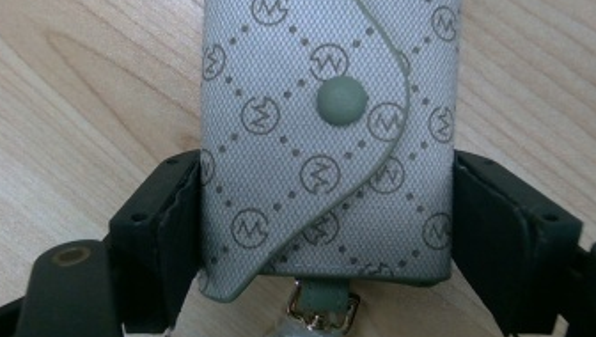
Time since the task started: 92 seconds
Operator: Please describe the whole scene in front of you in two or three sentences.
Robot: A grey pouch with a repeating pattern of circled letter-like logos and dots sits between my two black gripper fingers. It has a curved flap with green edging and a round green snap, and a gold-coloured metal fitting on a green strap at its lower end. Behind it is a pale surface with wood grain.
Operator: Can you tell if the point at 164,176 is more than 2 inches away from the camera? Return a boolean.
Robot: true
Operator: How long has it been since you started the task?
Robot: 92 seconds
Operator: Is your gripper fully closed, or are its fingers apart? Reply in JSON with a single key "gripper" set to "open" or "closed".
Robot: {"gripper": "open"}
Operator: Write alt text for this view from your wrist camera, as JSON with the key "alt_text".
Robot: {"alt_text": "A grey patterned pouch with a green snap and green trim between two black gripper fingers, above a light wood-grain surface."}
